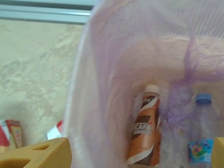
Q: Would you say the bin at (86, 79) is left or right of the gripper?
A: left
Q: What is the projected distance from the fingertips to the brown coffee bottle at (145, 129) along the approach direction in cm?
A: 22.9 cm
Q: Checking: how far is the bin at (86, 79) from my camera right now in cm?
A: 17.9 cm
